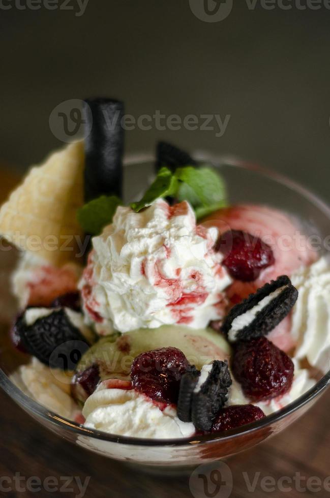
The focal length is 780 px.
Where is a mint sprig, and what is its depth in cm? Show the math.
Location: (187, 189)
Opposite edges: (130, 204), (225, 189)
Apparent span = √((225 − 130)² + (204 − 189)²) = 96 px
Real span ≈ 4.1 cm
Distance from the camera = focal length × real span ÷ apparent span = 780 × 4.1 ÷ 96 = 33.3 cm
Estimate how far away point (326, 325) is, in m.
0.309
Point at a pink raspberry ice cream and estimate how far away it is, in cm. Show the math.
Location: (280, 246)
Opposite edges: (251, 205), (294, 344)
Apparent span = √((294 − 251)² + (344 − 205)²) = 145 px
Real span ≈ 6.1 cm
Distance from the camera = focal length × real span ÷ apparent span = 780 × 6.1 ÷ 145 = 32.8 cm
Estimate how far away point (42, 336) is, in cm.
30.5
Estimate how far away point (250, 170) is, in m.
0.365
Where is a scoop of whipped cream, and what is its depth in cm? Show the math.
Location: (153, 271)
Opposite edges: (81, 289), (220, 255)
Apparent span = √((220 − 81)² + (289 − 255)²) = 143 px
Real span ≈ 5.4 cm
Distance from the camera = focal length × real span ÷ apparent span = 780 × 5.4 ÷ 143 = 29.5 cm
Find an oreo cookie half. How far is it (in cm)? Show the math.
Location: (261, 310)
Opposite edges: (227, 337), (292, 286)
Apparent span = √((292 − 227)² + (337 − 286)²) = 83 px
Real span ≈ 3.0 cm
Distance from the camera = focal length × real span ÷ apparent span = 780 × 3.0 ÷ 83 = 28.2 cm
